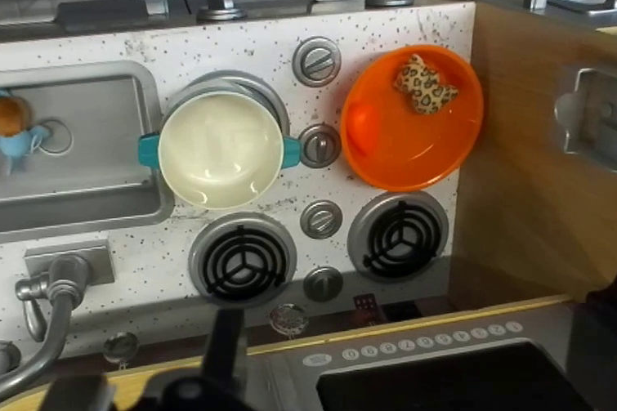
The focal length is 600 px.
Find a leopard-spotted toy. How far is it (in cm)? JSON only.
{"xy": [423, 87], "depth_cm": 65.5}
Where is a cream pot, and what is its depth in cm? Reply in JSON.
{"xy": [221, 152], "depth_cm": 64.7}
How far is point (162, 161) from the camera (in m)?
0.586
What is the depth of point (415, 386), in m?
0.488
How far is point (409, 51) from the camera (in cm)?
63.3
